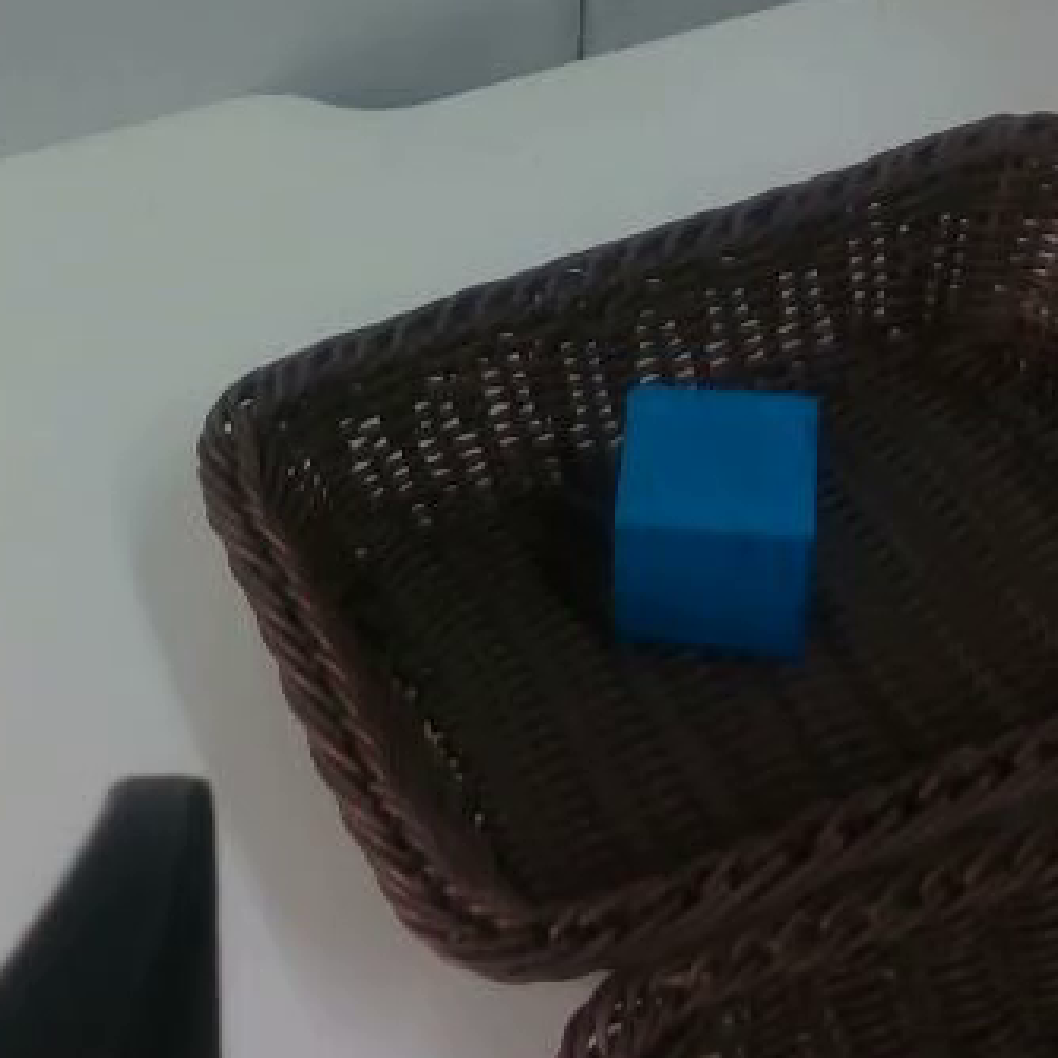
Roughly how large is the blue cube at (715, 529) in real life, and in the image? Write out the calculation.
True span ≈ 7.0 cm
Opposite edges: (712, 650), (719, 387)
Span in pixels = √((719 - 712)² + (650 - 387)²) = 263 px
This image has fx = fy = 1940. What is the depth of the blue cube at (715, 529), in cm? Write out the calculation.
Distance = focal length × true span / span in pixels = 1940 × 7.0 / 263 = 51.6 cm
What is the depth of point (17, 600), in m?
0.58
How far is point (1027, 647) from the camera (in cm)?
51.9
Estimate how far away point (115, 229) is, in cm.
68.1
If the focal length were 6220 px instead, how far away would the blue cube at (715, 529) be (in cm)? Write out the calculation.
Distance = focal length × true span / span in pixels = 6220 × 7.0 / 263 = 165.6 cm
